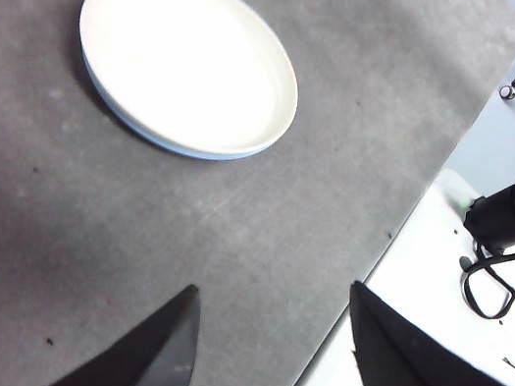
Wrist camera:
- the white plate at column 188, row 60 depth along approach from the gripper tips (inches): 13.5
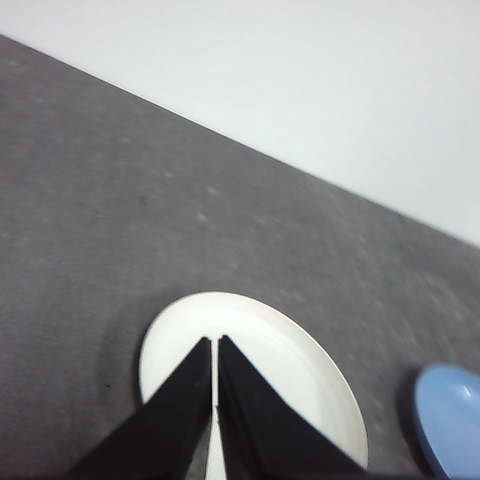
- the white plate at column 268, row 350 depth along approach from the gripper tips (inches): 10.3
